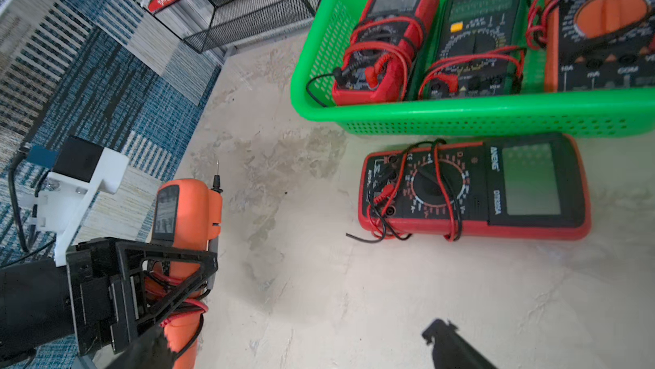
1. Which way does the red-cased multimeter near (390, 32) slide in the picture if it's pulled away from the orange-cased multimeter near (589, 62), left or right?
left
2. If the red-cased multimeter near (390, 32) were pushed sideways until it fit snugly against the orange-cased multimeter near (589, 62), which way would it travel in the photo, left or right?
right
